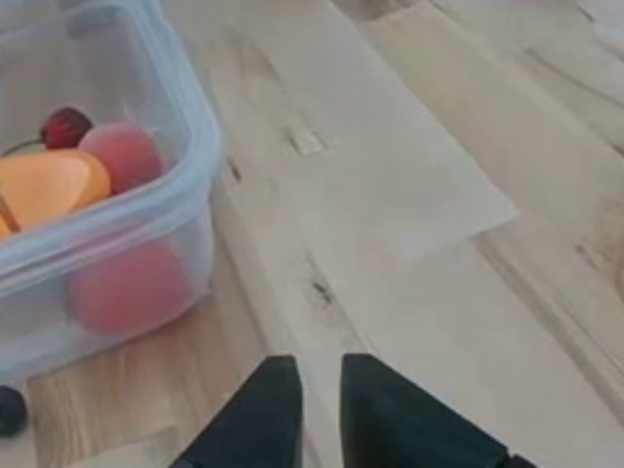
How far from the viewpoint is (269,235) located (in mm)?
289

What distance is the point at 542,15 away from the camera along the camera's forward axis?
36.1 cm

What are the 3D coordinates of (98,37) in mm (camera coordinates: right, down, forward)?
(-92, -84, 334)

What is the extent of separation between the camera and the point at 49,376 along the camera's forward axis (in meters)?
0.26

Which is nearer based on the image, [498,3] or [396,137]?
[396,137]

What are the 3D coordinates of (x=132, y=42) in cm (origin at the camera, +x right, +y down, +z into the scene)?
(-7.4, -7.8, 32.1)

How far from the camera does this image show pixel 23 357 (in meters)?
0.25

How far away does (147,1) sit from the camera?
28.3 cm

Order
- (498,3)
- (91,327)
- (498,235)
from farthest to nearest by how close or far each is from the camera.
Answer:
(498,3)
(498,235)
(91,327)

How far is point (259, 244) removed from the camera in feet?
0.94

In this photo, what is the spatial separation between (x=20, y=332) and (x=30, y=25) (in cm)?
14.7

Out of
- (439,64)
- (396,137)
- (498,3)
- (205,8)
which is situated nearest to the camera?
(396,137)

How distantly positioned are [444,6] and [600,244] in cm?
16.5

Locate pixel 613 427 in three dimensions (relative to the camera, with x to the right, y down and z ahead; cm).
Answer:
(7.9, 5.1, 21.5)

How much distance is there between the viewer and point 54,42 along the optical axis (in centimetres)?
33.0

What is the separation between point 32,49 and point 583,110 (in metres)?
0.22

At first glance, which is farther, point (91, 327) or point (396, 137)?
point (396, 137)

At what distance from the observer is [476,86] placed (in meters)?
0.33

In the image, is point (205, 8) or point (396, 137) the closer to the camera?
point (396, 137)

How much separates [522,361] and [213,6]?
0.27 m

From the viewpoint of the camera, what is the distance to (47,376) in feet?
0.84

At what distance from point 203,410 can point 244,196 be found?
0.317ft

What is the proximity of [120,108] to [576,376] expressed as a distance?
0.23 meters
